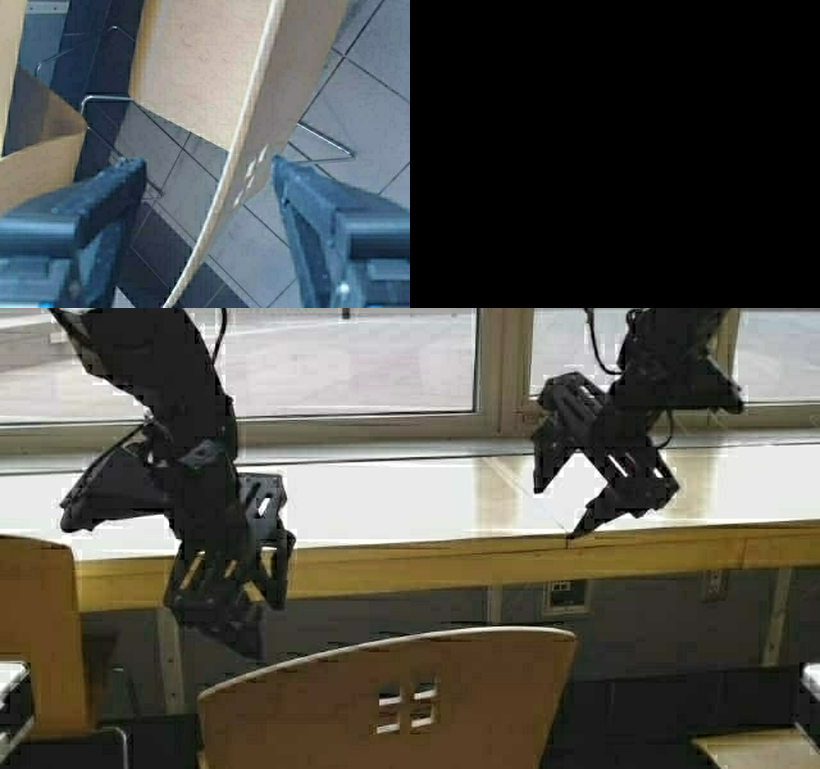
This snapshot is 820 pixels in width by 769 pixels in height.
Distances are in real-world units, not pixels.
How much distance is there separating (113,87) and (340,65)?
2.527 feet

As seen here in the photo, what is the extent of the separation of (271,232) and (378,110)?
20.51 inches

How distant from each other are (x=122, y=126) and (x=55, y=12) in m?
0.450

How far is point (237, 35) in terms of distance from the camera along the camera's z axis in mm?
748

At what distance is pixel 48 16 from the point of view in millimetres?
1229

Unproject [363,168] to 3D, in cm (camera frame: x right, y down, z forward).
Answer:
(37.8, 6.6, 112.0)

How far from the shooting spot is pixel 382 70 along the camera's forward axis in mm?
1028

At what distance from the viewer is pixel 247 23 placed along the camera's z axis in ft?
2.403

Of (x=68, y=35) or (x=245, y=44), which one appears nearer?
(x=245, y=44)

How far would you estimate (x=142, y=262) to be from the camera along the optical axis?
165.7 cm

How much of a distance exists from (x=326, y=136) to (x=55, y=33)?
876mm

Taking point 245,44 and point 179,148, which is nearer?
point 245,44

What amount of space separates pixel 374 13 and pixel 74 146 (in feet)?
2.550

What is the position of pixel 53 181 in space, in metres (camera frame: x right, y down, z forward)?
(-0.388, 0.088, 0.949)

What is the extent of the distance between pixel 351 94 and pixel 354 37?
14.3cm

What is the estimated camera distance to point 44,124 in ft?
3.653

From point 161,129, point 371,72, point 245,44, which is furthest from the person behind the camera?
point 161,129

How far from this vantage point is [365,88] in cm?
106.0

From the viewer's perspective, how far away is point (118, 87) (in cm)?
143.6

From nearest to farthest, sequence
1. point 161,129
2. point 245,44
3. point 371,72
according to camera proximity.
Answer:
1. point 245,44
2. point 371,72
3. point 161,129

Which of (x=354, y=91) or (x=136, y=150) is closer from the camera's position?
(x=354, y=91)

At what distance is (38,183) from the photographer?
0.905 m

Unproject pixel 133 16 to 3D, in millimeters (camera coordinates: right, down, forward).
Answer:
(-282, -396, 1305)
